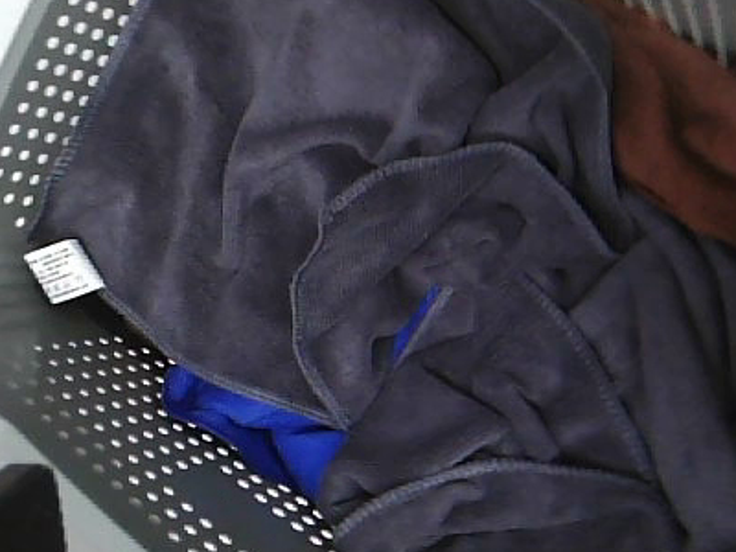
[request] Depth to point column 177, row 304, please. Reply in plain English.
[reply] In camera coordinates, point column 177, row 304 has a depth of 0.422 m.
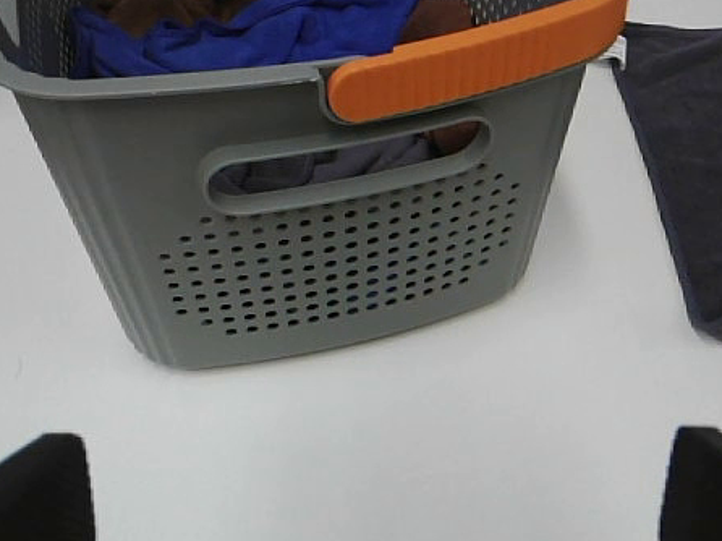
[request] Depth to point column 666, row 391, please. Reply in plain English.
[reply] In camera coordinates, point column 666, row 391 has a depth of 0.414 m.
